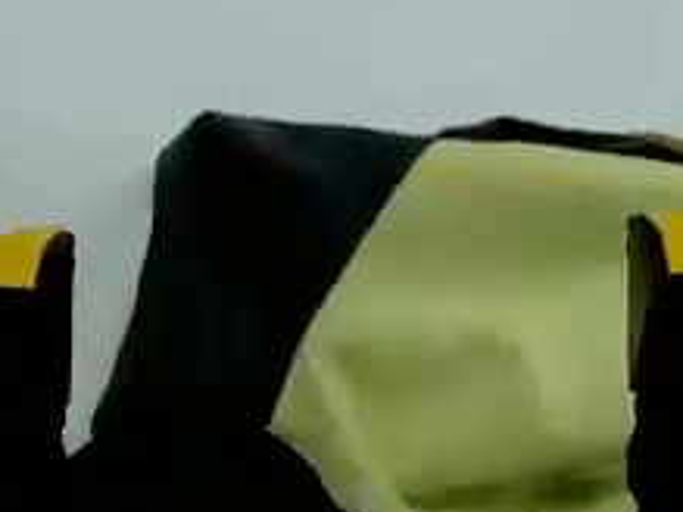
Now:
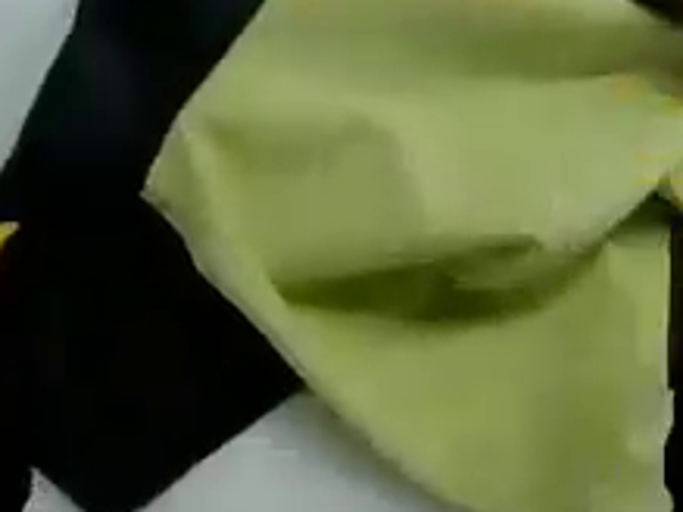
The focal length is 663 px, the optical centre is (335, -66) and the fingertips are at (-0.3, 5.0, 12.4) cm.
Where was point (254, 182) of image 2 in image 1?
[381, 405]
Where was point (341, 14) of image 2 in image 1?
[455, 218]
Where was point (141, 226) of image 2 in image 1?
[265, 452]
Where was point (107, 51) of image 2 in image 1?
[206, 263]
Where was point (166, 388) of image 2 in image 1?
out of view
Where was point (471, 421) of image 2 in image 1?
out of view
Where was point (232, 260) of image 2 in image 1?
[365, 486]
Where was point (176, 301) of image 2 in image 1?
[295, 509]
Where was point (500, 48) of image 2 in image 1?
[606, 236]
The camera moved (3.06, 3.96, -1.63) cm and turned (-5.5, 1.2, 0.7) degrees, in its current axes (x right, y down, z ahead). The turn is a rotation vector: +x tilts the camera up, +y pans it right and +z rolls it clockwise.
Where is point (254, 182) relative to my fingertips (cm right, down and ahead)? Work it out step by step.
In image 1: (381, 405)
Lens distortion: too large to triangulate
Estimated depth: about 16.6 cm
Right of the camera: about -2.2 cm
Down from the camera: about 6.6 cm
Offset = (right, down, depth) - fingertips = (-2.2, 6.6, 16.6) - (-0.3, 5.0, 12.4) = (-1.9, 1.6, 4.2) cm
Between the fingers? no
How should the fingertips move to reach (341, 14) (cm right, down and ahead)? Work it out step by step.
In image 1: (455, 218)
Lens distortion: too large to triangulate
Estimated depth: about 20.0 cm
Right of the camera = (x - centre x) * depth / focal length = (341 - 335) * 20.0 / 663 = 0.2 cm
Down from the camera = (y - centre y) * depth / focal length = (14 - (-66)) * 20.0 / 663 = 2.4 cm
Offset = (right, down, depth) - fingertips = (0.2, 2.4, 20.0) - (-0.3, 5.0, 12.4) = (0.5, -2.6, 7.6) cm
Between the fingers? no
